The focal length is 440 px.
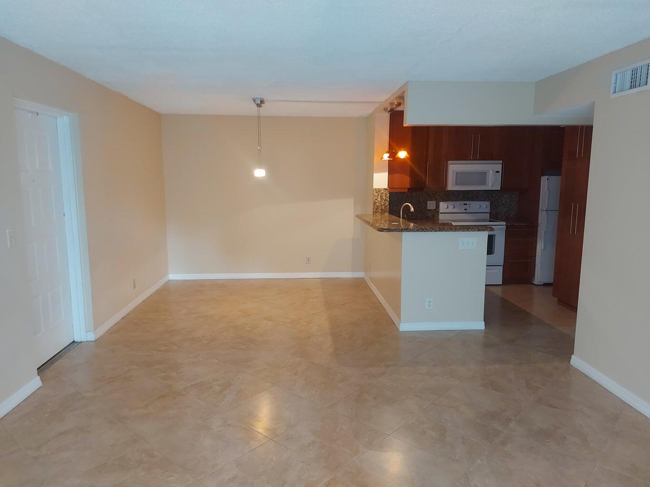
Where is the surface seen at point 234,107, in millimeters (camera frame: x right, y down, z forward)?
(-1160, -1743, 5605)

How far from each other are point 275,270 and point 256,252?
0.40 meters

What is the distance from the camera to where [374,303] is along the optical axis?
17.8 feet

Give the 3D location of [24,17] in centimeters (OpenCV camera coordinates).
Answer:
(-171, -128, 248)

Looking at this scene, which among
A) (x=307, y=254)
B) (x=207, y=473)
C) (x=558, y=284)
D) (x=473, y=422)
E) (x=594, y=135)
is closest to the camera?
(x=207, y=473)

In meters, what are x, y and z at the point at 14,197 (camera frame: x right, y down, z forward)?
(-2.12, -0.31, 2.99)

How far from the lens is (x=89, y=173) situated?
4059 mm

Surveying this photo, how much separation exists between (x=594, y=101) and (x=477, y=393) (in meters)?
2.39

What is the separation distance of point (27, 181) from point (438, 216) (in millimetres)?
5086

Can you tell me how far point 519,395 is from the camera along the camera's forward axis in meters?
3.10

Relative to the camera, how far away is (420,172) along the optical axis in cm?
611

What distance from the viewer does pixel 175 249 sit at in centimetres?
658

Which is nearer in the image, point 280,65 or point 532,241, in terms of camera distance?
point 280,65

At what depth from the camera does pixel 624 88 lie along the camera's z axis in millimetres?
3018

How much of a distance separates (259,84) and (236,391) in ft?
9.23

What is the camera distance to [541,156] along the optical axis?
6152 millimetres

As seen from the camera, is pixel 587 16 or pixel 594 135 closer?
pixel 587 16

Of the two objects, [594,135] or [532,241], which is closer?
[594,135]

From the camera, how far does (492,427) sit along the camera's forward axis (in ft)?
8.87

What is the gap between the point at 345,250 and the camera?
678cm

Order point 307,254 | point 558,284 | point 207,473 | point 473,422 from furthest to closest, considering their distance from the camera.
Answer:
point 307,254 > point 558,284 > point 473,422 > point 207,473

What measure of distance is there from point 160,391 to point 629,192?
11.7 ft

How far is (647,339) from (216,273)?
540cm
